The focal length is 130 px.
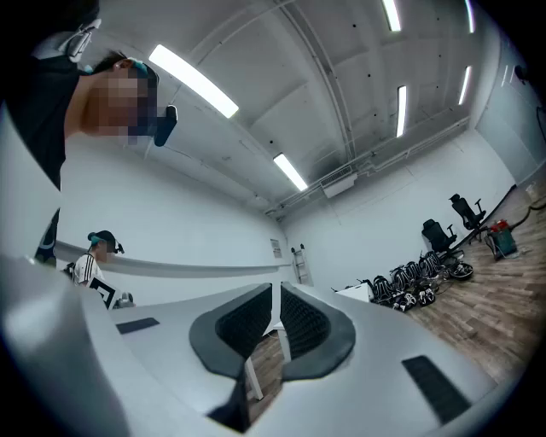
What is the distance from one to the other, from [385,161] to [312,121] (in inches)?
88.00

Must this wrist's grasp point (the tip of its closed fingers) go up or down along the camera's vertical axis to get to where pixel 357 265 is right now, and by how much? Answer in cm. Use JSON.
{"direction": "down", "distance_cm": 116.3}

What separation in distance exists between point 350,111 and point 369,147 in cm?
161.2

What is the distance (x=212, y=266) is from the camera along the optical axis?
5.938 ft

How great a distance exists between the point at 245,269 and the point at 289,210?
2570mm

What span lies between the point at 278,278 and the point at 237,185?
8.131 ft

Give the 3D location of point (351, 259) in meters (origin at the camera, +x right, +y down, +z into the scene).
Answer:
(2.064, 1.106, 2.960)

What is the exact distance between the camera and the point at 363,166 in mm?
2903

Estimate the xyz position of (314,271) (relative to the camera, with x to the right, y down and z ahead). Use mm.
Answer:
(1186, 1548, 3409)

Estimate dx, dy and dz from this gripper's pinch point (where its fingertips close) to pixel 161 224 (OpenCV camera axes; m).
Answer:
(-1.497, 0.048, 1.322)

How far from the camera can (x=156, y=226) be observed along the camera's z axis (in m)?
1.362

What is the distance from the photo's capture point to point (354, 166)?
3.053m

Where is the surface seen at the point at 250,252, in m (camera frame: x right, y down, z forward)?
(-0.471, 0.736, 2.650)

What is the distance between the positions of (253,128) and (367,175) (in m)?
3.082

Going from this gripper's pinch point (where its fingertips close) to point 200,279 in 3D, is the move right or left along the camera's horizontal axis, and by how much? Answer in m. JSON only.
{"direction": "left", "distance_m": 1.052}

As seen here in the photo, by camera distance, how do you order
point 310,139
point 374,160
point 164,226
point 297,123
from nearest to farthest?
1. point 164,226
2. point 297,123
3. point 310,139
4. point 374,160

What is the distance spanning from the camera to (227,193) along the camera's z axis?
2.874 metres

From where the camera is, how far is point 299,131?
2.294 metres

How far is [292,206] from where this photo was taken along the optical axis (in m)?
4.295

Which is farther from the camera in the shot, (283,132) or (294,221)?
(294,221)

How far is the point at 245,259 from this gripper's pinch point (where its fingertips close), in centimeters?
251.3

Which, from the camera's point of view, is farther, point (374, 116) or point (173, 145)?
point (374, 116)

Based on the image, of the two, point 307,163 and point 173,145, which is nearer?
point 173,145

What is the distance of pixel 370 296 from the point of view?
198.6 centimetres

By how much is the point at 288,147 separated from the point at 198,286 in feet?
10.000

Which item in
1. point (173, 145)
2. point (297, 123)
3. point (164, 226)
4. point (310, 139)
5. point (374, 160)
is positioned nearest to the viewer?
point (164, 226)

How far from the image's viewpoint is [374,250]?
8.874 feet
